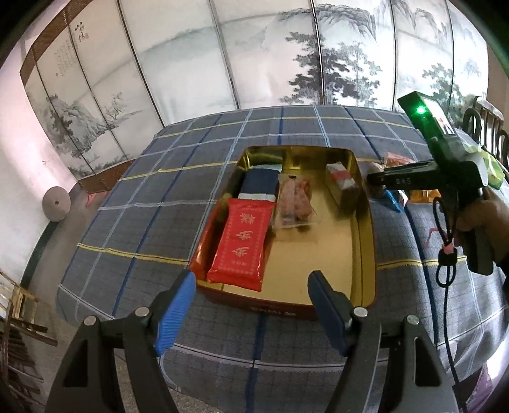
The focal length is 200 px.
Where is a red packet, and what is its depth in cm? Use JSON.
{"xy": [237, 264], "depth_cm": 21.1}
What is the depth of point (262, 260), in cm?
21.9
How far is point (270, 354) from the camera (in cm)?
15.7
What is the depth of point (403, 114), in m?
0.459
